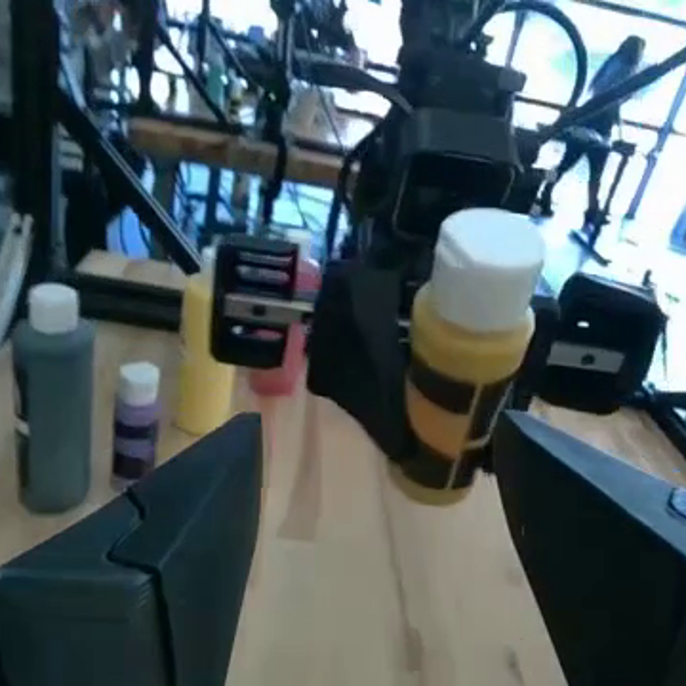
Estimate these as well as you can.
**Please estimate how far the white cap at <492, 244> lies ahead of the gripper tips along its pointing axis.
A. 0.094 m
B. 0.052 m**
B

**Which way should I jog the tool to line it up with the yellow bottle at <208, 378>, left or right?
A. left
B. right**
A

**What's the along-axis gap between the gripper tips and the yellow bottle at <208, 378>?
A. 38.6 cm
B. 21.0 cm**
A

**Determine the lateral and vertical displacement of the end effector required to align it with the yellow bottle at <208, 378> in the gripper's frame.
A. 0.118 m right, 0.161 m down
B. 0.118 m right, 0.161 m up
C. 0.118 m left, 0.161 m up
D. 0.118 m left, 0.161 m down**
D

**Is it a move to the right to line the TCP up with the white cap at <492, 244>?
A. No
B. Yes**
B

